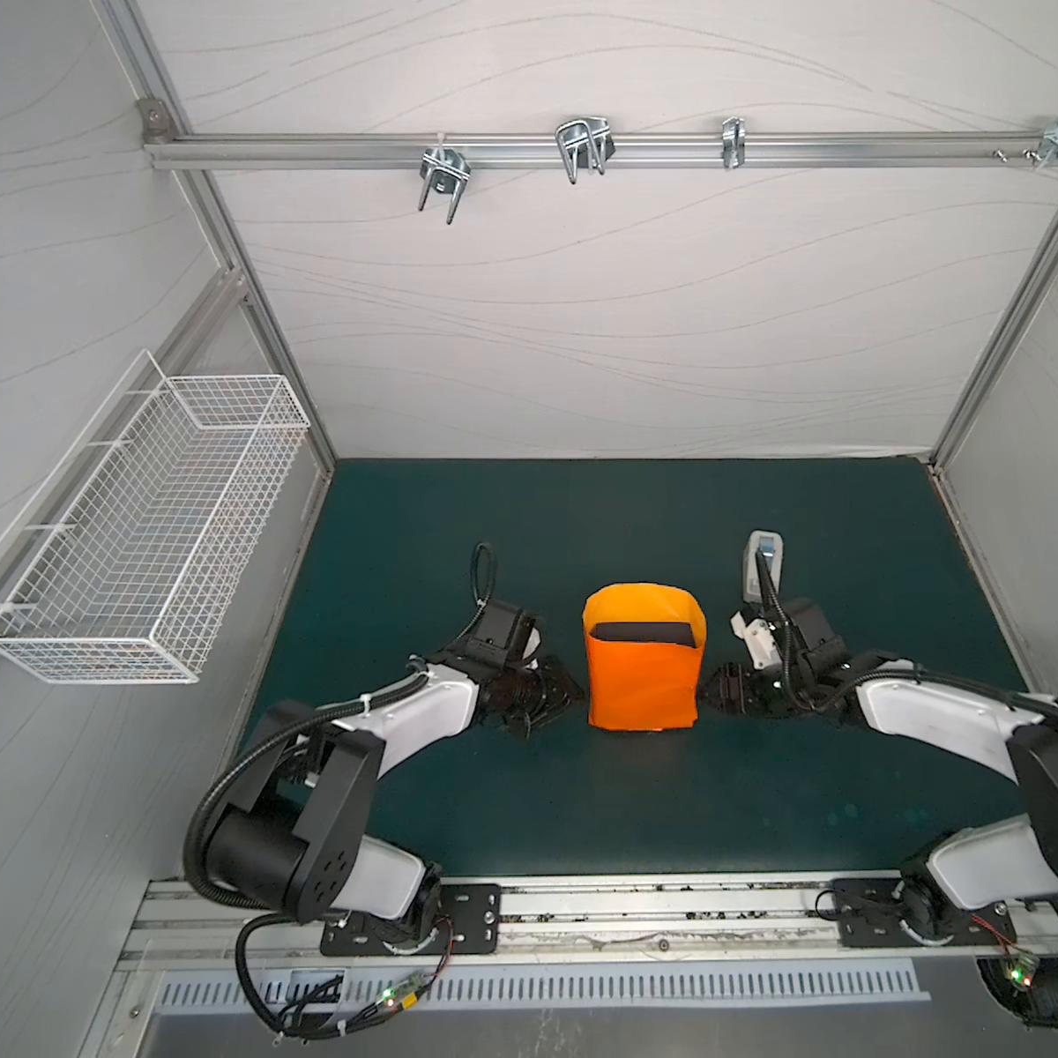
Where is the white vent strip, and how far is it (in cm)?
(839, 983), 71.7 cm
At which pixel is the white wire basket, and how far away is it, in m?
(133, 555), 0.703 m
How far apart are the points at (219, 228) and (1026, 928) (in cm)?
138.6
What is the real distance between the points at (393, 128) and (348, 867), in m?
0.844
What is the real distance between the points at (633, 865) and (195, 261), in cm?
99.5
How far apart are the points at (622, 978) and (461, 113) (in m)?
1.045
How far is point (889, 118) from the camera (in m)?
0.823
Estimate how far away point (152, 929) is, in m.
0.755
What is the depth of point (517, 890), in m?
0.786
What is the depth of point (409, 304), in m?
1.017
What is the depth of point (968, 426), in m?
1.193
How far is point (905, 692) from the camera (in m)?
0.602
